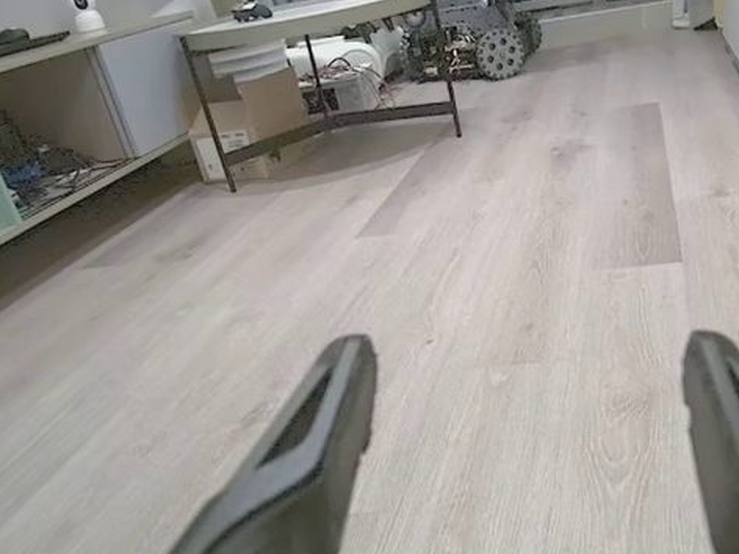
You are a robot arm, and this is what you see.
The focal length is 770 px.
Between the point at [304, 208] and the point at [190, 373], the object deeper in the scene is the point at [304, 208].
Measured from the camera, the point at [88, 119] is 8ft away.
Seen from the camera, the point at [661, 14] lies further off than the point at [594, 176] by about 5ft.
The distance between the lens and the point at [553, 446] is 3ft.
